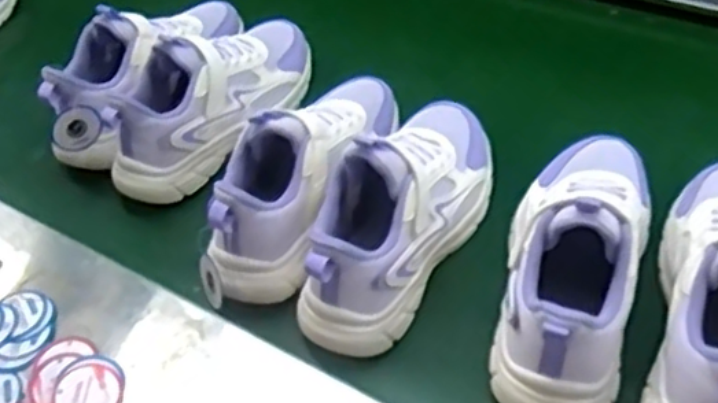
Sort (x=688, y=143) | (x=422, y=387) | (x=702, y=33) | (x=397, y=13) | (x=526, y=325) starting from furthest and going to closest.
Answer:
(x=397, y=13) → (x=702, y=33) → (x=688, y=143) → (x=422, y=387) → (x=526, y=325)

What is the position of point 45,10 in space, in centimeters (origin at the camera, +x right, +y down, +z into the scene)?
(-40.9, -25.0, 99.0)

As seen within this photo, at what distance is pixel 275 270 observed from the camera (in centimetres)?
62.4

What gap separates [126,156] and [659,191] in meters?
0.466

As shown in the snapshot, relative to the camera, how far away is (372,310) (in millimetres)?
586

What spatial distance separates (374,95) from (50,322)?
13.56 inches

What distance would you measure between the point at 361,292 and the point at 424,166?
0.119 m

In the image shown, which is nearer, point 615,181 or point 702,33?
point 615,181

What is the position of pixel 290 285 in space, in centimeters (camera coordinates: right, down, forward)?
(-5.5, 6.6, 63.0)

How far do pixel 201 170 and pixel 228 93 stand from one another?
76 mm

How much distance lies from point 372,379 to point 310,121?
0.674 ft

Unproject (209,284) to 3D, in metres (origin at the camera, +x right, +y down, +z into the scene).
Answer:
(-0.120, 0.066, 0.627)

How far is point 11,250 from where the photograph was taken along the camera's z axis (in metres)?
0.670

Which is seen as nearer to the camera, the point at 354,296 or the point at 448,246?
the point at 354,296

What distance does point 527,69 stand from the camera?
0.829 meters

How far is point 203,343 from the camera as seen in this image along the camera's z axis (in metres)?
0.598

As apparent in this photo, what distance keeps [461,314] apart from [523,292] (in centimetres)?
9.6

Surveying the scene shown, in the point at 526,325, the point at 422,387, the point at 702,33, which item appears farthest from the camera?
the point at 702,33

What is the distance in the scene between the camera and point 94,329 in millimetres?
610

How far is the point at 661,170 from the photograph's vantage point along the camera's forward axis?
0.718 m

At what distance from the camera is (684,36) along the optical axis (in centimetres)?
82.6

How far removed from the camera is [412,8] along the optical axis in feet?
3.018

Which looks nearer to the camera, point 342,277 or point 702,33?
point 342,277
